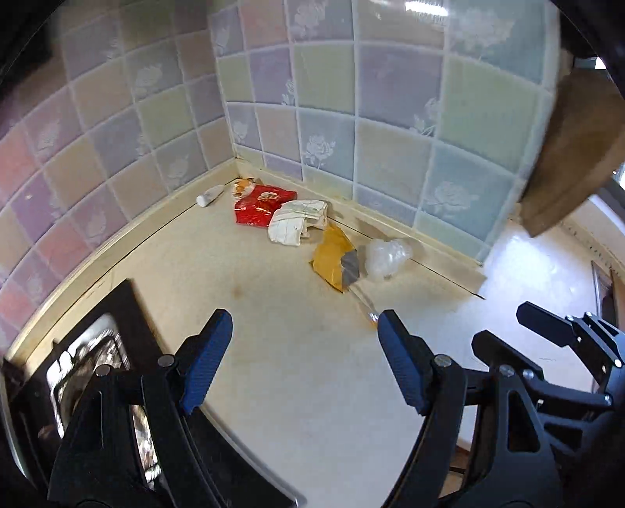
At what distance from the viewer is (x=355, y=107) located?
25.8 centimetres

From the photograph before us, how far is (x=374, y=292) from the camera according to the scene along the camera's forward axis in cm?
31.6

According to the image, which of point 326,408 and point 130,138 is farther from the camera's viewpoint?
point 130,138

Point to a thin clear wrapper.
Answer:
(367, 309)

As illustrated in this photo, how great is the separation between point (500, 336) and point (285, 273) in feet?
1.107

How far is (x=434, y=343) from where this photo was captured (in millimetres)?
262

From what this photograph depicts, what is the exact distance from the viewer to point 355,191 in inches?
13.53

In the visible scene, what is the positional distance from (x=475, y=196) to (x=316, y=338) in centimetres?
25.9

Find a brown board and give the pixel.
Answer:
(574,156)

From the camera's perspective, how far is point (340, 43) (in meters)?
0.207

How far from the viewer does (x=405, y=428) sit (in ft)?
0.650

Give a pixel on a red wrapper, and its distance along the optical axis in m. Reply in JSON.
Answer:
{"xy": [260, 207], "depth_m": 0.379}

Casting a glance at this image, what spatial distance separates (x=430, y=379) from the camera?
70 mm

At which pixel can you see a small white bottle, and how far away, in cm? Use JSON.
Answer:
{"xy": [210, 195], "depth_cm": 42.8}

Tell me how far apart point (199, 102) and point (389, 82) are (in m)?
0.328

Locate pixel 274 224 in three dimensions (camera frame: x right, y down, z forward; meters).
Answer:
(-0.045, -0.032, 0.343)

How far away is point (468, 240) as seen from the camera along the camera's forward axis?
271mm

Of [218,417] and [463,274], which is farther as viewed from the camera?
[463,274]

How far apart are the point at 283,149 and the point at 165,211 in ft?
0.806

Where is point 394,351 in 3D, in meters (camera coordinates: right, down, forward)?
(0.040, 0.047, 0.096)

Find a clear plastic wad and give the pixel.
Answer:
(387, 256)

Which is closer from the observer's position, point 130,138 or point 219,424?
point 219,424

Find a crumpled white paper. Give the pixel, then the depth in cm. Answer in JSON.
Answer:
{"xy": [299, 225], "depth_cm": 33.6}
